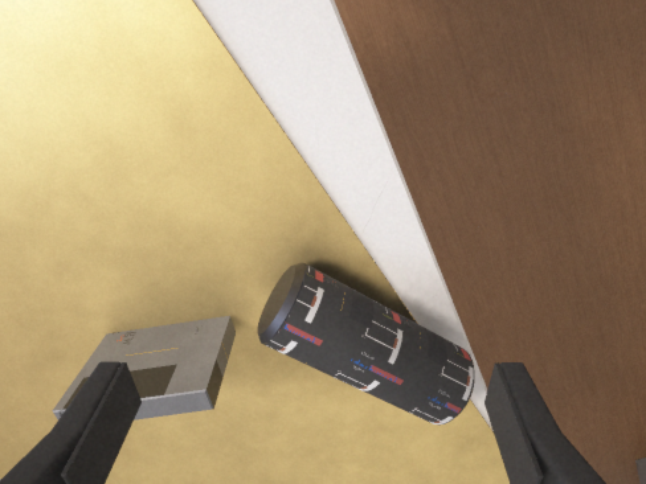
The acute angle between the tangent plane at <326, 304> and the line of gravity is 35°.
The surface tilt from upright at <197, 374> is 0°.
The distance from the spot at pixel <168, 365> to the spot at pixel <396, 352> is 13 centimeters.
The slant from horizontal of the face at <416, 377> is 24°.
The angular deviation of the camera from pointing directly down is 27°.
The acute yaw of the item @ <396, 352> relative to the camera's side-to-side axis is 32°.
